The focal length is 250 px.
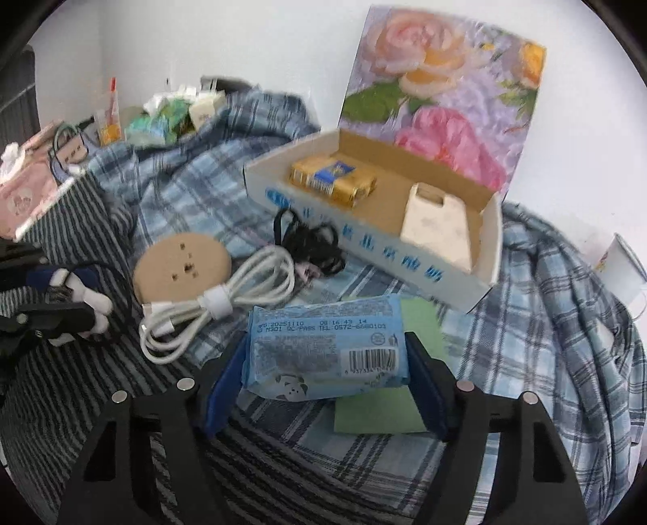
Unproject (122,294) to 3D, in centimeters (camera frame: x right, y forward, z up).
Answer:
(-14.6, 13.8, -1.8)

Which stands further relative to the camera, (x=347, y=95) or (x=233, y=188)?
(x=347, y=95)

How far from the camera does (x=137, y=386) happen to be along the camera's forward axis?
0.099 meters

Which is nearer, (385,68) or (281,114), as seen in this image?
(385,68)

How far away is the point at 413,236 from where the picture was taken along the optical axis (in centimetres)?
21.3

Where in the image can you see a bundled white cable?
(219,301)

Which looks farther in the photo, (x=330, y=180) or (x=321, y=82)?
(x=321, y=82)

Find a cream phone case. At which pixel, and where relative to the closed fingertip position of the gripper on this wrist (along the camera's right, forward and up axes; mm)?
(438, 225), offset (115, 99, 81)

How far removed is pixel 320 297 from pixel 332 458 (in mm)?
109

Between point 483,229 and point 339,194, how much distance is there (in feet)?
0.559

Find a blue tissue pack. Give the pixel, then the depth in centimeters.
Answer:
(327, 346), 9.5 centimeters

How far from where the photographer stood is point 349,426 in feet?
0.358

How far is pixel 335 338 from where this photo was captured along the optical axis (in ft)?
0.316

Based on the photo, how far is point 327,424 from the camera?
11.6 centimetres

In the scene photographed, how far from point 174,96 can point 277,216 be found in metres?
0.510

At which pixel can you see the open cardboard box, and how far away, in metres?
(492, 251), 0.179 metres

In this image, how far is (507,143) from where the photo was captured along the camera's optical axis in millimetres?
237

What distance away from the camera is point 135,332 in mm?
125

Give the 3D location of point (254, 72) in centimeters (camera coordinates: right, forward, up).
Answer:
(-17.0, 45.7, 49.0)

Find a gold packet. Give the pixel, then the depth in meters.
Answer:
[334, 181], 0.245 meters

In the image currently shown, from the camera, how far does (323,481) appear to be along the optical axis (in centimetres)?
8.5

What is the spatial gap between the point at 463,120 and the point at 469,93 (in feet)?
0.149
